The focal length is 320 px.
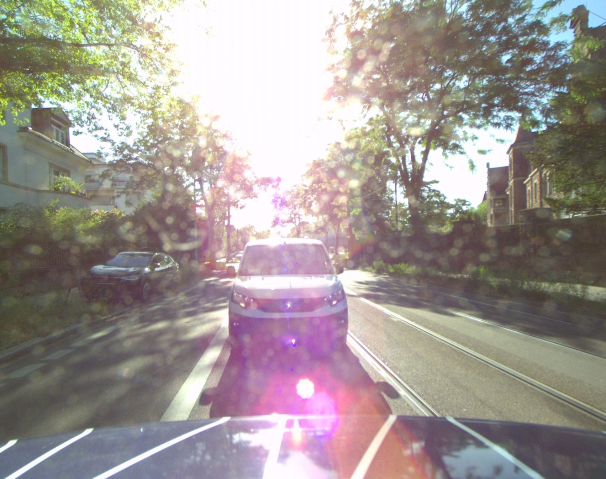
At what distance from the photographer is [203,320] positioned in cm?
790

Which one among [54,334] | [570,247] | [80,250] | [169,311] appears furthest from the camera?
[80,250]

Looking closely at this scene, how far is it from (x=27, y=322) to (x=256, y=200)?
33152 millimetres

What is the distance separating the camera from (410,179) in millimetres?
15123

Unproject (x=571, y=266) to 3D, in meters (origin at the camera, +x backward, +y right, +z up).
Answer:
(-11.71, 9.15, -0.94)

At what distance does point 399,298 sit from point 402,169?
7282 mm

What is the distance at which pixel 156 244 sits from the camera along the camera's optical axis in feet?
86.9

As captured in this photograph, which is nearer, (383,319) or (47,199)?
(383,319)

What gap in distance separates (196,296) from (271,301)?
8.70m

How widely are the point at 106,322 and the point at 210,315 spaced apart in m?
2.51

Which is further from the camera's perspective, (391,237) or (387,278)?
(391,237)

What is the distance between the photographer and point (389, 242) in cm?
2865

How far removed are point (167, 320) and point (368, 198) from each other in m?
36.9

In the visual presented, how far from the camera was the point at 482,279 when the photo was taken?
36.9ft

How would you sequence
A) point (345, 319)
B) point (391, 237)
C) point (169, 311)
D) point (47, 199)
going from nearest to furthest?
point (345, 319)
point (169, 311)
point (47, 199)
point (391, 237)

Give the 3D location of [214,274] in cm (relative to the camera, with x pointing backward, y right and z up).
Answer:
(-2239, -633, -250)

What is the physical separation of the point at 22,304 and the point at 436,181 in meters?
45.1

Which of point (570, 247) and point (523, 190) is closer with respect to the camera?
point (570, 247)

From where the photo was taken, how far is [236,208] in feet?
151

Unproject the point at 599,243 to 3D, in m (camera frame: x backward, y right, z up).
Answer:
(-10.81, 9.27, -0.16)

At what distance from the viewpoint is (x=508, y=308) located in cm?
911

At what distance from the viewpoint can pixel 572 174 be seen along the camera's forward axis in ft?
53.0

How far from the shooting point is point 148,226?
26187 mm
